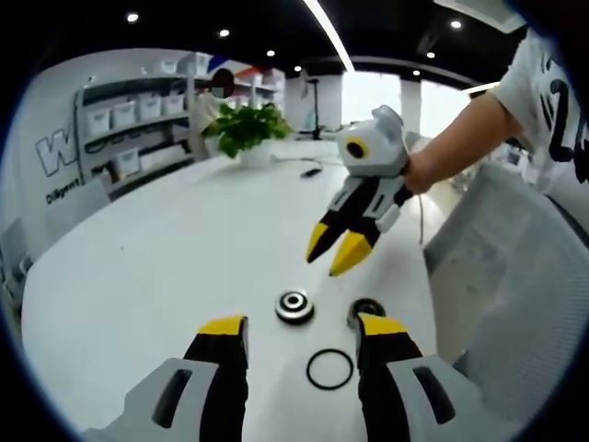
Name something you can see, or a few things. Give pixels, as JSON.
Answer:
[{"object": "loose black rubber ring", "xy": [329, 368]}]

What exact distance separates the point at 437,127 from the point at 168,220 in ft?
18.058

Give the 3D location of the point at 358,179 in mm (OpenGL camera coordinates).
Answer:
(78, 63, -246)

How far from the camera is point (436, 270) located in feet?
0.877

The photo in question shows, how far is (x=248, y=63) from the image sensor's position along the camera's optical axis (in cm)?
288.9

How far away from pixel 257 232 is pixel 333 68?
550.5 centimetres

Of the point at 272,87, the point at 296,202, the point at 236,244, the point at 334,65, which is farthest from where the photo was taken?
the point at 334,65

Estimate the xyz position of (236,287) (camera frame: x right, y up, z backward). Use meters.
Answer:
(-0.084, -0.082, -0.245)

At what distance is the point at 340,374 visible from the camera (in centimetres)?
14.3

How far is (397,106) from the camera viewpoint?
12.349ft

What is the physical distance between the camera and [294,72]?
12.851 ft

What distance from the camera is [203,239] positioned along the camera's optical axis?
13.64 inches

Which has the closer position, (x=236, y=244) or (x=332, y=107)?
(x=236, y=244)

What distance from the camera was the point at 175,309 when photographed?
7.98 inches

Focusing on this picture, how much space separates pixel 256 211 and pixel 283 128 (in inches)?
18.56

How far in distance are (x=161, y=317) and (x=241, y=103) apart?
11.790 ft

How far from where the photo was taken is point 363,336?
0.272ft

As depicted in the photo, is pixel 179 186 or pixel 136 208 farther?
pixel 179 186
